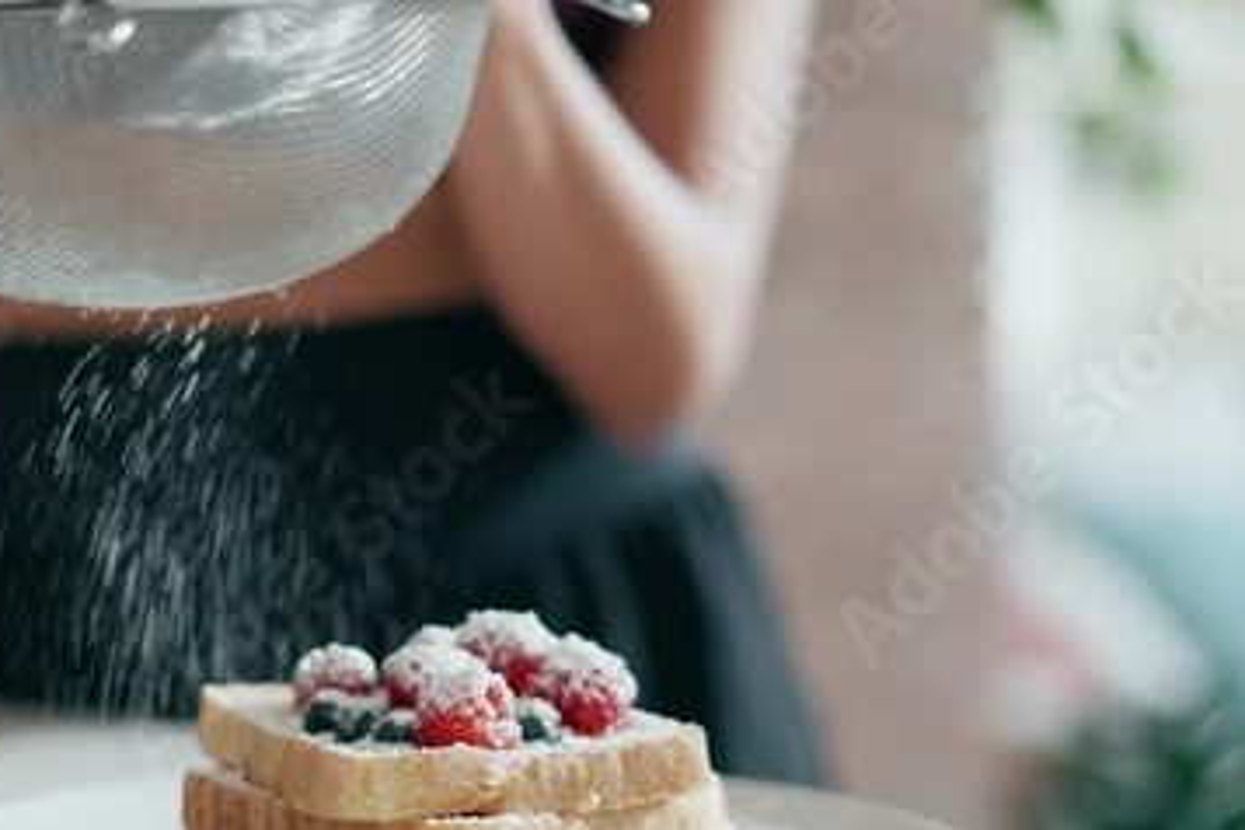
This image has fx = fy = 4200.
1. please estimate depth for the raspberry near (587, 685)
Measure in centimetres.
100.7 cm
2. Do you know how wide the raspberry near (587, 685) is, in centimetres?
2.0 cm
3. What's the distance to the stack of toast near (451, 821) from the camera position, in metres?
0.960 m
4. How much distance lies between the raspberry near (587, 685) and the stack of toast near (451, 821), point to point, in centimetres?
6.4 cm
